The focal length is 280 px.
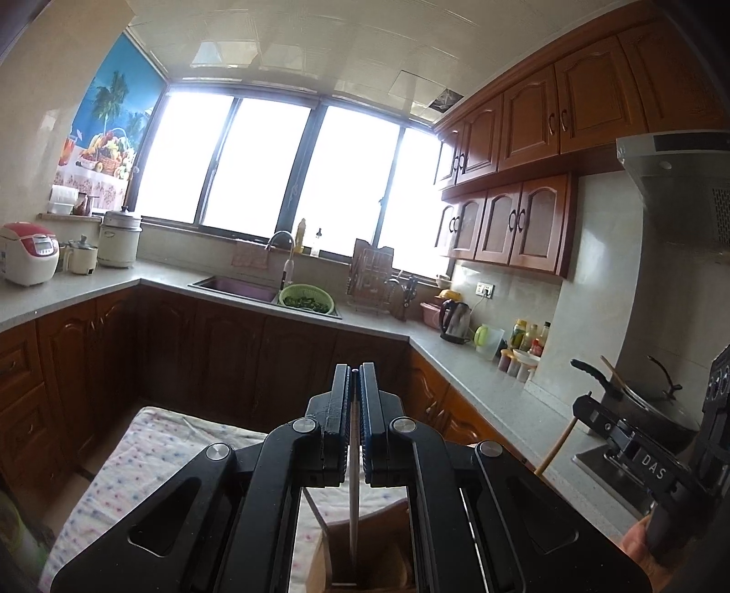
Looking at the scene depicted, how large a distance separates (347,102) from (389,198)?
0.852 m

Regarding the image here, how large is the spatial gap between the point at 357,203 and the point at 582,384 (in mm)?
1808

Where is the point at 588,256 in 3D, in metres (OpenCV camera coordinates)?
(0.848, -0.152, 0.731)

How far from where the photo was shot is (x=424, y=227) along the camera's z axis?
209.0 cm

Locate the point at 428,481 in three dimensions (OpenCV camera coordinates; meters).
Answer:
(0.017, 0.040, 0.051)

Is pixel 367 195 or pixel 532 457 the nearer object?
pixel 532 457

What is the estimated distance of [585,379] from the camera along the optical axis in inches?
25.88

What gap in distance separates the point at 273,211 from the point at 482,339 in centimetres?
159.9

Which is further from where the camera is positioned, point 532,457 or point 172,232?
point 172,232

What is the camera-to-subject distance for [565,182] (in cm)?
79.7

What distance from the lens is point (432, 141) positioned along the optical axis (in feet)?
6.383

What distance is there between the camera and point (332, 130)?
6.151 feet

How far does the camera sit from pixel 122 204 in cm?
154.8

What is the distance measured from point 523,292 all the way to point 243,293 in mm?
1593

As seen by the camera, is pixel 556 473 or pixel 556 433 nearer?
pixel 556 473

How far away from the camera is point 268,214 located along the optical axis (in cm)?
191.8

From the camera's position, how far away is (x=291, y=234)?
1.741 m

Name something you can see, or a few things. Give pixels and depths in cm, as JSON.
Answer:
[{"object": "thin grey metal chopstick", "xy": [353, 497], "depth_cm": 11.7}, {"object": "floral tablecloth", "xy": [151, 456], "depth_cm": 31.8}]
